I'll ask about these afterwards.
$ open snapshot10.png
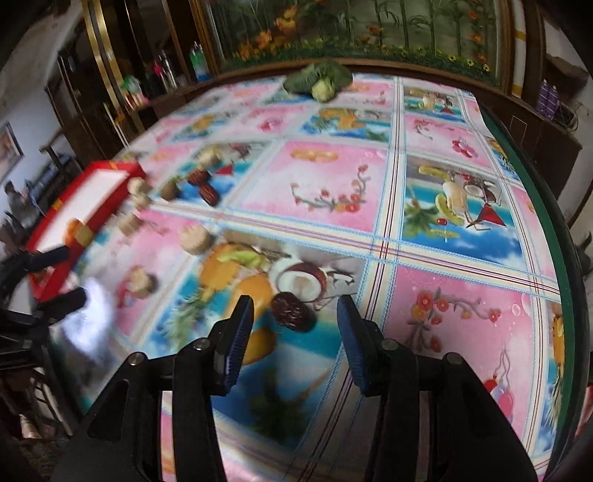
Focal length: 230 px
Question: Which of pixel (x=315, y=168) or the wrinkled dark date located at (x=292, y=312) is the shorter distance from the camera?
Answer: wrinkled dark date located at (x=292, y=312)

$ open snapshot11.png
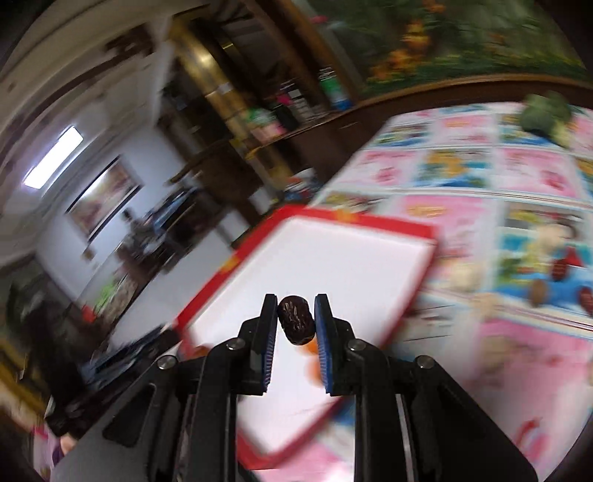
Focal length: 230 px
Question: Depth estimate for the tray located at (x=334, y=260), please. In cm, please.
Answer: 26.0

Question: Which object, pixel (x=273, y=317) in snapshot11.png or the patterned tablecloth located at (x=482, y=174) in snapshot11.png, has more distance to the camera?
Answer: patterned tablecloth located at (x=482, y=174) in snapshot11.png

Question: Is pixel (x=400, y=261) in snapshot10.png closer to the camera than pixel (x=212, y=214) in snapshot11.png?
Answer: yes

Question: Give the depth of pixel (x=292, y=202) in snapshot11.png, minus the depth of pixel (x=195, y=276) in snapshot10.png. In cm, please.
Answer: 104.1

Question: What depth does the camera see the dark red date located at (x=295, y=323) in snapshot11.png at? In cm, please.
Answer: 11.2

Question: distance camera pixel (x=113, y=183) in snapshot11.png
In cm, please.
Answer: 357.3

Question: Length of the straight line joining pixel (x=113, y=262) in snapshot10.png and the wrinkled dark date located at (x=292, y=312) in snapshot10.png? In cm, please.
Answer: 20.3

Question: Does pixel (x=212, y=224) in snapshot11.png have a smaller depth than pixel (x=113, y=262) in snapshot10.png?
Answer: no

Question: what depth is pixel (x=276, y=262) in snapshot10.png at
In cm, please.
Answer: 15.9

